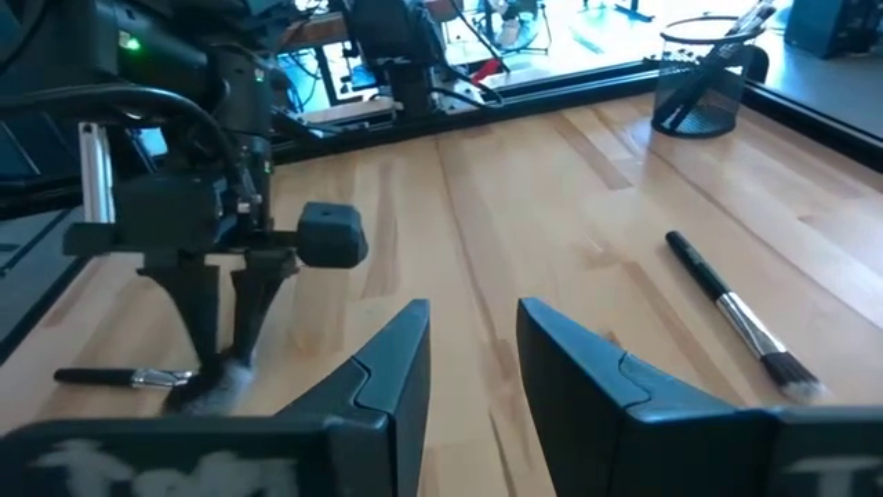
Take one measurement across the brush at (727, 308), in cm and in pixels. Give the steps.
Real size ≈ 13.1 cm
Endpoints: (669, 247), (812, 398)
Apparent size = √((812 - 669)² + (398 - 247)²) = 208 px
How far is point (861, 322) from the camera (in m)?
0.261
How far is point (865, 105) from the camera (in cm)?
210.6
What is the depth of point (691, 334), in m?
0.272
